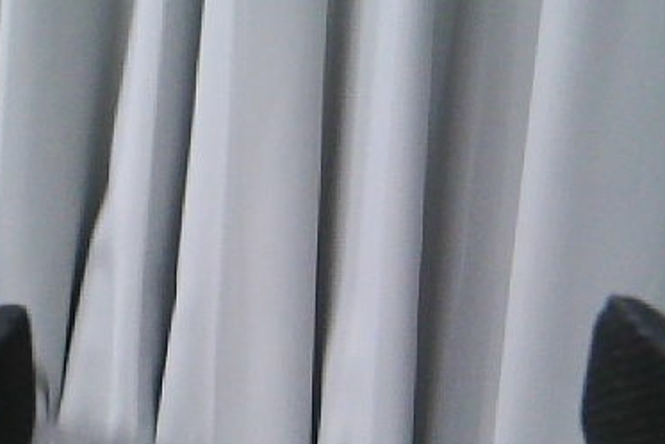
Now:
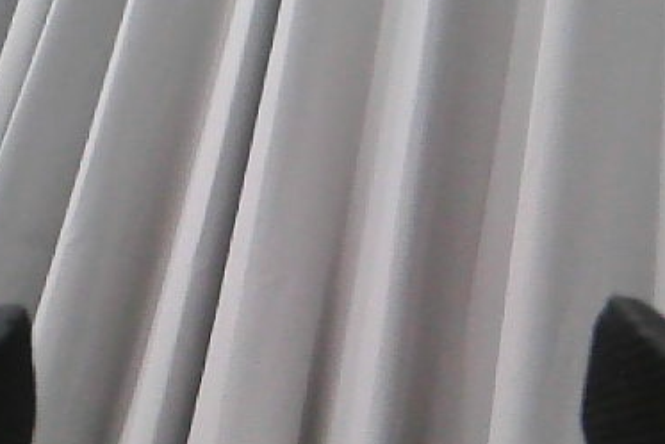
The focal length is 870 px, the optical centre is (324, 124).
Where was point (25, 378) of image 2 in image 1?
on the gripper
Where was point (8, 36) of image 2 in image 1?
out of view
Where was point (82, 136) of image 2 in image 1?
out of view
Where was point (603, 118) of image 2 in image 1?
out of view
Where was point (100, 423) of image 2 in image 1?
out of view
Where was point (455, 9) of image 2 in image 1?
out of view
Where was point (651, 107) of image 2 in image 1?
out of view
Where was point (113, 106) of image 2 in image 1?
out of view
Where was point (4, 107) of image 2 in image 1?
out of view
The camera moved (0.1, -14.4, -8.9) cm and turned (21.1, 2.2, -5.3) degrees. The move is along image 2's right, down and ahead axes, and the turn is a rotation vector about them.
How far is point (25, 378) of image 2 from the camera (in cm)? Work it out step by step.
Same point in image 1: it moves with the camera, so can't triangulate
Estimated depth ≈ 11.2 cm
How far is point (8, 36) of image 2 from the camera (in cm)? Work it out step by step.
Same point in image 1: out of view, so can't triangulate
Estimated depth ≈ 87.8 cm
